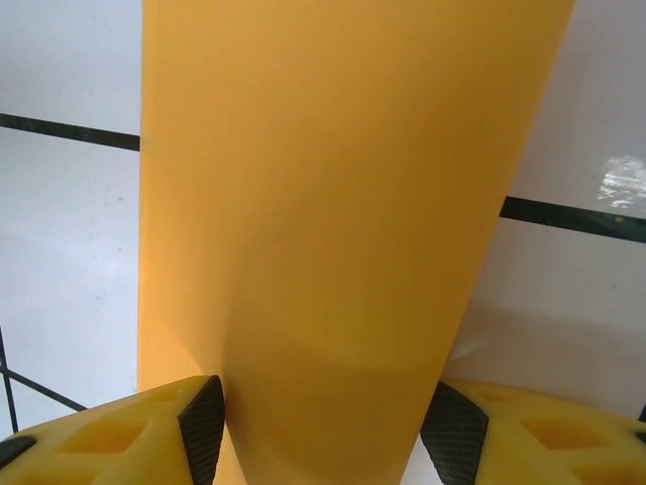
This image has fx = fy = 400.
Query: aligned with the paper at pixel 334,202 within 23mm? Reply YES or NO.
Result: NO
